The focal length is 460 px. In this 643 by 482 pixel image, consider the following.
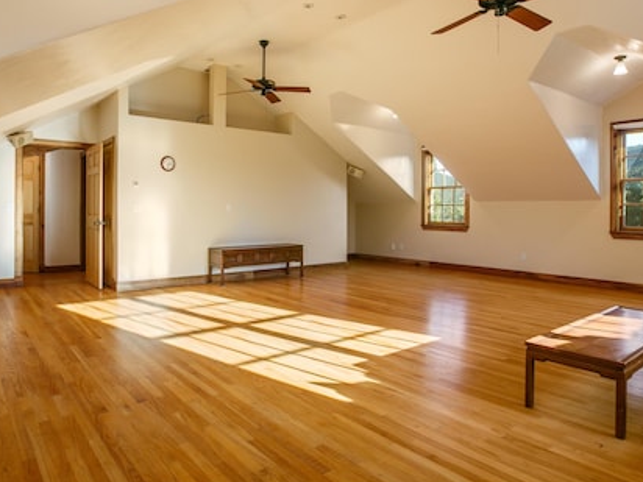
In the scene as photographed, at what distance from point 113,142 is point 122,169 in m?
0.44

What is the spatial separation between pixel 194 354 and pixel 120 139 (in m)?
3.89

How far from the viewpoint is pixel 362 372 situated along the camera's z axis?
133 inches

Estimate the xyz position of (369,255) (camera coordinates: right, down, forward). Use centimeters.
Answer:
(105, 29, 1045)

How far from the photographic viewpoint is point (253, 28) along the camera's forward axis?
5.26 meters

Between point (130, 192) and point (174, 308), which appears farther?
point (130, 192)

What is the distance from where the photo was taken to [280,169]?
7979 mm

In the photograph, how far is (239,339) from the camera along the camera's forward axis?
13.6 feet

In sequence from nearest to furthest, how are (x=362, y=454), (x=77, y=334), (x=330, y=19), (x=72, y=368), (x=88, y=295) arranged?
(x=362, y=454), (x=72, y=368), (x=77, y=334), (x=330, y=19), (x=88, y=295)

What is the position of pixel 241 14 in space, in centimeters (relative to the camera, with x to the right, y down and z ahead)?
(-63, -177, 343)

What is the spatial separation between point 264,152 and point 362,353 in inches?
191

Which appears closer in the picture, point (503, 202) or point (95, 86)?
point (95, 86)

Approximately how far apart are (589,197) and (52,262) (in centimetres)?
910

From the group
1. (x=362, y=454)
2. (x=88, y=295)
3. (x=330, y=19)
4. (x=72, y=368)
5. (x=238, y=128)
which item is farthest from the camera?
(x=238, y=128)

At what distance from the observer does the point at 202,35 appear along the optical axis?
3.78 meters

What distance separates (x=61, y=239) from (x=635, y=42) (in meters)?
9.13

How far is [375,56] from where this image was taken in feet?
19.1

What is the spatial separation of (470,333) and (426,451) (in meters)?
2.32

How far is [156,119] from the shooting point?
21.4ft

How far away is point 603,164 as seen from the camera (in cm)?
693

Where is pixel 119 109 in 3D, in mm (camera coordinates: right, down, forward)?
(-2821, -1832, 6124)

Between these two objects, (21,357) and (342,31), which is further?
(342,31)

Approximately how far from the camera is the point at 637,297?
637 cm
